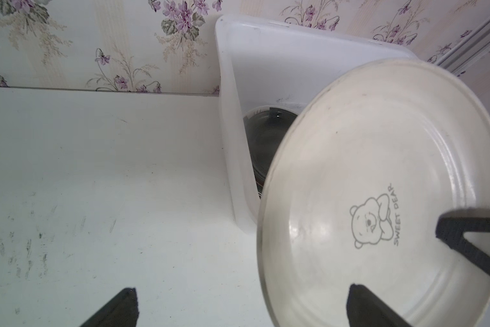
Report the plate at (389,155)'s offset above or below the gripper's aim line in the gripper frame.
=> Up 0.03 m
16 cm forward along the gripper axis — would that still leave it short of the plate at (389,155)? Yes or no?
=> No
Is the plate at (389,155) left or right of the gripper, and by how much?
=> Right 0.11 m
